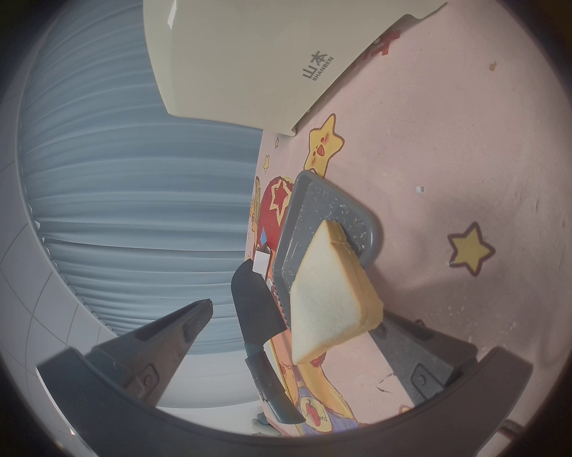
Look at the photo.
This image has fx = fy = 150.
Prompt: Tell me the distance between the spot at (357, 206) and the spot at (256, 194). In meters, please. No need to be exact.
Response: 0.33

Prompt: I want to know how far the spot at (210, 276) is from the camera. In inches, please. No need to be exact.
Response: 49

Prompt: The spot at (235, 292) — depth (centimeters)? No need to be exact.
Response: 25

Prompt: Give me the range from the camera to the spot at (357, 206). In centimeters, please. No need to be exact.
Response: 9

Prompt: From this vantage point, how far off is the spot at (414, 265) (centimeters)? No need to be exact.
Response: 6

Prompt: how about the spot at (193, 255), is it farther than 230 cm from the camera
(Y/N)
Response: N

